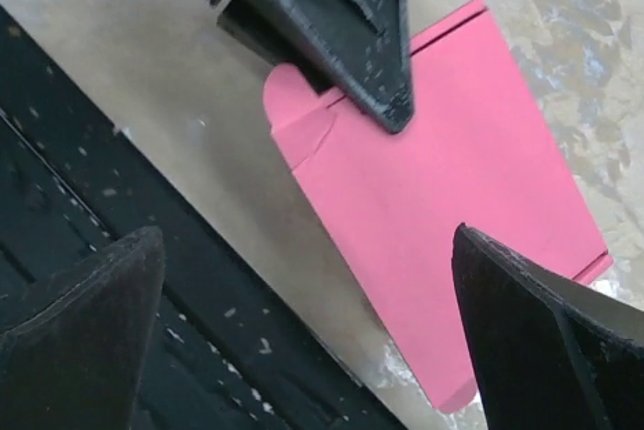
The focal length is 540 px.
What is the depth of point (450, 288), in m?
0.215
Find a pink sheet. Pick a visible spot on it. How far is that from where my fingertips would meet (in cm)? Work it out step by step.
Where the fingertips would meet: at (305, 239), depth ≈ 14.9 cm
Pink sheet: at (479, 161), depth ≈ 21.5 cm
Forward = object depth − fingertip depth = 21.5 − 14.9 = 6.6 cm
Right of the fingertips ≈ 6.8 cm
Down from the fingertips ≈ -2.3 cm
Distance = √(forward² + right² + down²) = √(6.6² + 6.8² + (-2.3)²) = 9.8 cm
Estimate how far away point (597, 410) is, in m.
0.075
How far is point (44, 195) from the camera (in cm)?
27.5
